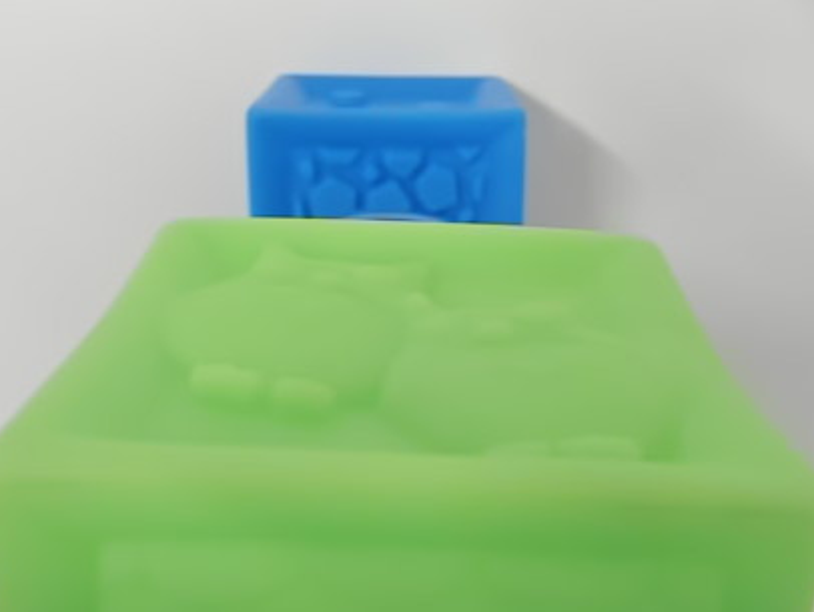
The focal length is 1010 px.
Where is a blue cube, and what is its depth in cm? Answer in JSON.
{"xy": [341, 145], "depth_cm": 19.4}
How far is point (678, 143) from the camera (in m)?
0.243
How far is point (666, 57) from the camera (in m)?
0.238
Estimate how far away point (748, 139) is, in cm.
24.3
